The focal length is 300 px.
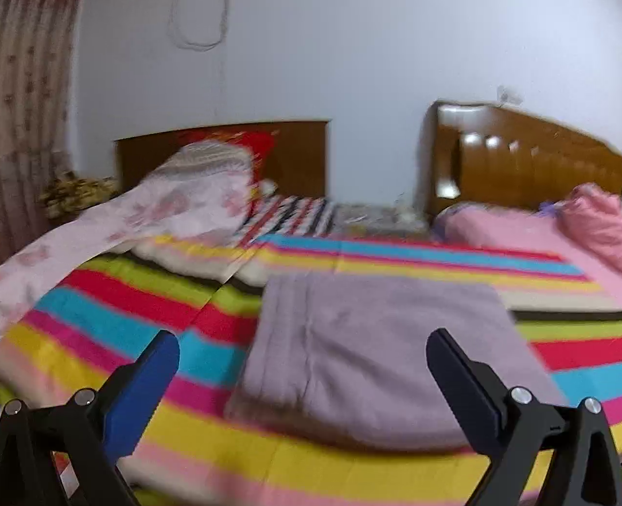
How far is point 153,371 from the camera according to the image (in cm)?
8.9

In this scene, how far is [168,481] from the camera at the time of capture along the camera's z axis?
0.558ft

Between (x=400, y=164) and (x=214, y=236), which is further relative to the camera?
(x=400, y=164)

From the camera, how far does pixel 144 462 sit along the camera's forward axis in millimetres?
182

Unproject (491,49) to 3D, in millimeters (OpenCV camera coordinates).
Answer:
(1087, -1193, 1241)

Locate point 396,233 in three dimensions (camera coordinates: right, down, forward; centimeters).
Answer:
(38.3, -8.8, 131.2)

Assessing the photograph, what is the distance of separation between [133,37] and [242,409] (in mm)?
2310

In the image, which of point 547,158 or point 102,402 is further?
point 547,158

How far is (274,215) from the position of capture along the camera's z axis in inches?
56.20

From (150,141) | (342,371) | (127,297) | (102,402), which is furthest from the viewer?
(150,141)

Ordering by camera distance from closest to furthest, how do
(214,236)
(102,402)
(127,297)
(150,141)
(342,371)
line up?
(102,402) → (342,371) → (127,297) → (214,236) → (150,141)

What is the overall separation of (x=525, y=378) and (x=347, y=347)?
185mm

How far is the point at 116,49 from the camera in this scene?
1.44 meters

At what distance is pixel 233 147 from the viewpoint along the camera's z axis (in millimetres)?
1375

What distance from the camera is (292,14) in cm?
133.1

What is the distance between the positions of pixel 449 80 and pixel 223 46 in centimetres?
132.9

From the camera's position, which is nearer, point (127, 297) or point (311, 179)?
point (127, 297)

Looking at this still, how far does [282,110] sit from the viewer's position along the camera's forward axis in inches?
61.80

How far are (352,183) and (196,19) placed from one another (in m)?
1.45

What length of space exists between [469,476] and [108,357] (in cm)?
40.4

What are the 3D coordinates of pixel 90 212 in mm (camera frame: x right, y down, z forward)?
(-1022, -183, 1116)

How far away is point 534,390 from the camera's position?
0.669 ft

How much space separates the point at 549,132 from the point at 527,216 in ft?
2.06
